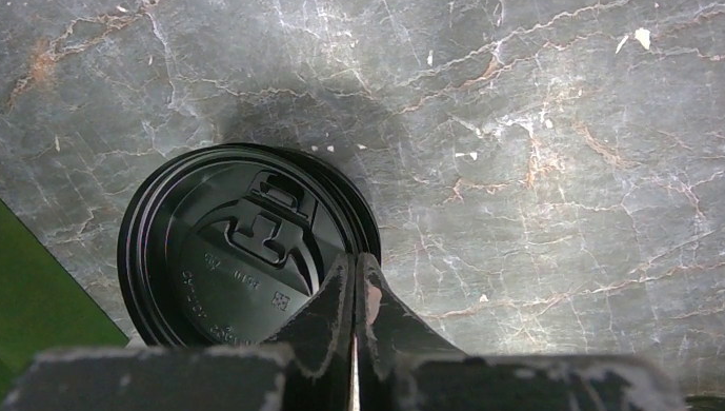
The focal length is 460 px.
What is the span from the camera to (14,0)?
0.191 m

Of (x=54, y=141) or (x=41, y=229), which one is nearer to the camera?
(x=54, y=141)

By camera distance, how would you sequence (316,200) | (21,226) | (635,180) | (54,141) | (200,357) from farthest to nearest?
(21,226)
(54,141)
(635,180)
(316,200)
(200,357)

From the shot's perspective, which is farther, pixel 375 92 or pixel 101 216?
pixel 101 216

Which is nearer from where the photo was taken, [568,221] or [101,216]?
[568,221]

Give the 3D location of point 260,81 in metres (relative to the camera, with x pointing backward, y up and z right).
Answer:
(-0.191, 0.052, -0.043)

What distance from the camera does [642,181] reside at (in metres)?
0.185

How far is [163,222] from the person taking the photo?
173 mm

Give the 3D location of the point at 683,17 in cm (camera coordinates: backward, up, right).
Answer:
(-15.7, 6.5, 11.1)

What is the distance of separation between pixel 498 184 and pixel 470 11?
71 millimetres

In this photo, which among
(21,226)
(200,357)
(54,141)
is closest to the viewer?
(200,357)

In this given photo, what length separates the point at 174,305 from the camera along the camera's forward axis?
0.176 metres

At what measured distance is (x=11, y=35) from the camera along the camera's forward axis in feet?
0.651

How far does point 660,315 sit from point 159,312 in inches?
8.71

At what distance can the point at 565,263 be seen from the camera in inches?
8.16

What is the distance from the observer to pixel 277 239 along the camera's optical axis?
16.6 cm

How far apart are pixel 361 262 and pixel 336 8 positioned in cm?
10.0

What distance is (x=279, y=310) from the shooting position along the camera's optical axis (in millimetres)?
167

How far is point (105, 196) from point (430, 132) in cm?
16.6

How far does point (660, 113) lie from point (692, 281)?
0.083 meters

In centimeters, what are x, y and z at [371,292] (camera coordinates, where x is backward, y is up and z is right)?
(-10.7, -2.0, 0.2)

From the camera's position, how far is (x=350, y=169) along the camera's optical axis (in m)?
0.202

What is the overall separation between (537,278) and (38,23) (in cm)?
24.9
